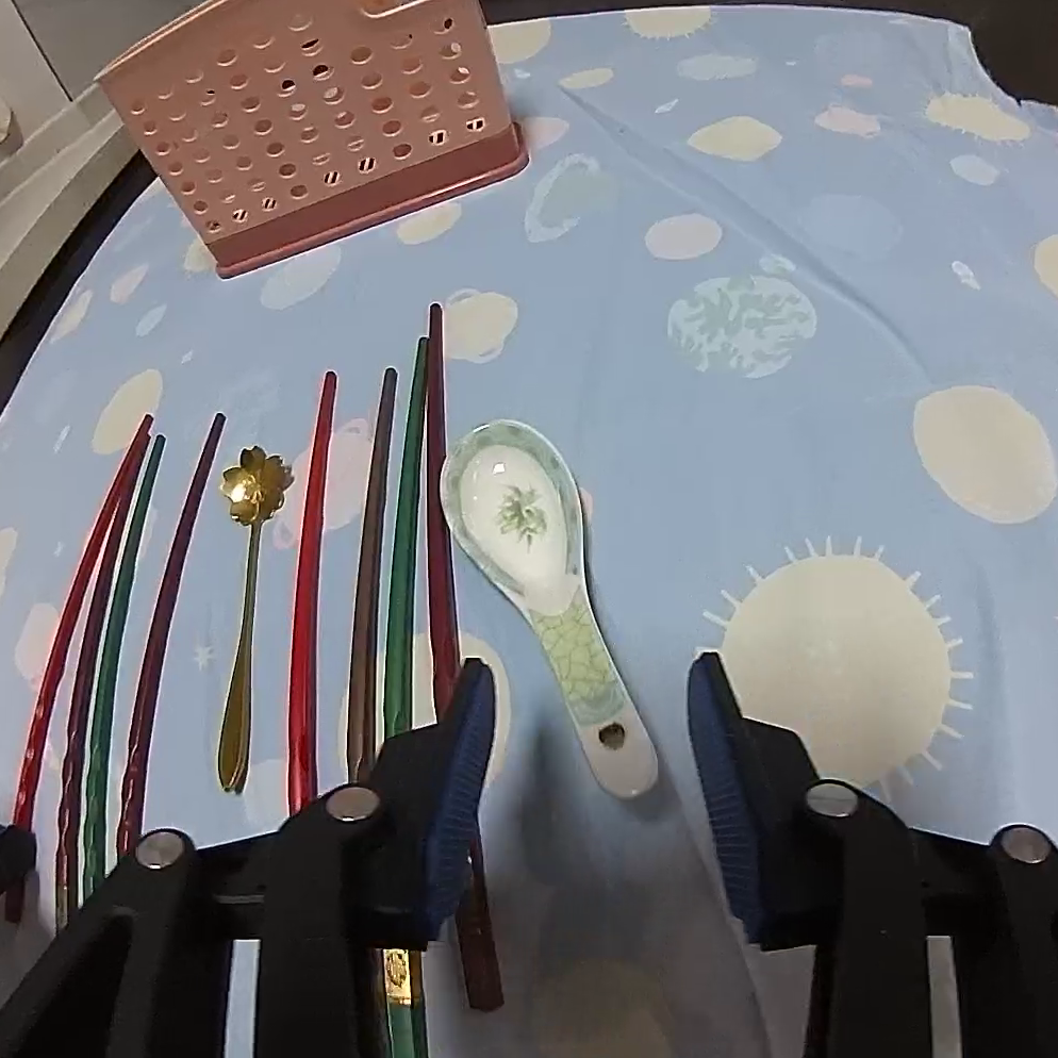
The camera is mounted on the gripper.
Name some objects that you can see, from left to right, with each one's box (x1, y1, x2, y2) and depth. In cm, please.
1. red chopstick: [55, 462, 139, 929]; 19.4 cm
2. green chopstick: [82, 435, 166, 904]; 15.4 cm
3. red chopstick: [117, 412, 225, 857]; 18.7 cm
4. gold flower spoon: [217, 446, 293, 793]; 20.8 cm
5. red chopstick: [287, 371, 336, 814]; 17.7 cm
6. brown chopstick: [347, 367, 398, 782]; 17.1 cm
7. red chopstick: [424, 304, 505, 1011]; 13.5 cm
8. white ceramic spoon: [442, 421, 658, 798]; 18.3 cm

